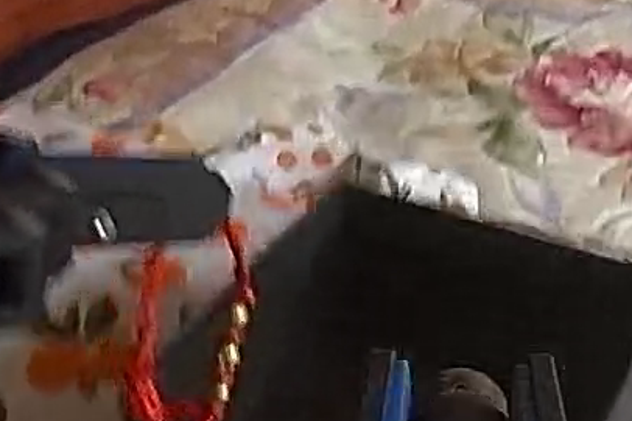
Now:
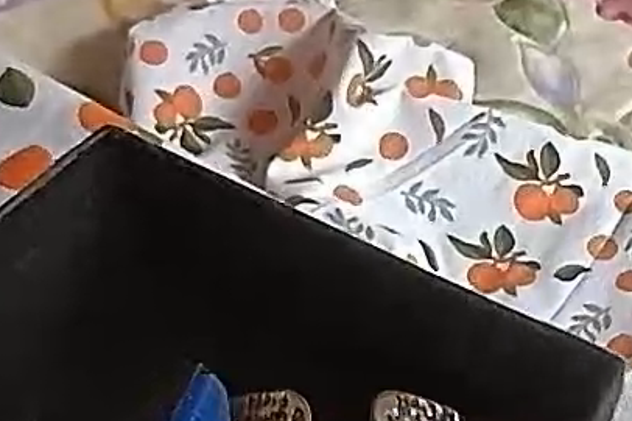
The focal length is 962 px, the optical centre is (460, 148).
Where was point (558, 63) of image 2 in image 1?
[540, 186]
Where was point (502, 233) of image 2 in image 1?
hidden
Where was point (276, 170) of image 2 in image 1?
hidden
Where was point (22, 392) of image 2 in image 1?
[295, 345]
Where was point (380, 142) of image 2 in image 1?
hidden
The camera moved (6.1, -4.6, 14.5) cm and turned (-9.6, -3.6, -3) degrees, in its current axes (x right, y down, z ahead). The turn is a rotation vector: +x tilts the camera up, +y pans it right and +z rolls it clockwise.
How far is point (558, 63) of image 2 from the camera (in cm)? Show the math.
In image 1: (540, 186)
Lens distortion: small
With the camera's turn undone = (540, 186) rotated by (9.6, 3.6, 3) degrees = (604, 30)
Shift in x = 604 − 558 = 46 px
Pixels from centre = 604 − 460 = 144 px
Depth = (focal length × move right − pixels from centre × move ahead) ÷ shift = (962 × 6.1 − 144 × 14.5) ÷ 46 = (5868.2 − 2088) ÷ 46 = 3780.2 ÷ 46 = 82.2 cm
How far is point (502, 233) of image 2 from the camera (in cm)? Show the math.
In image 1: hidden, so can't triangulate
Depth ≈ 63.4 cm
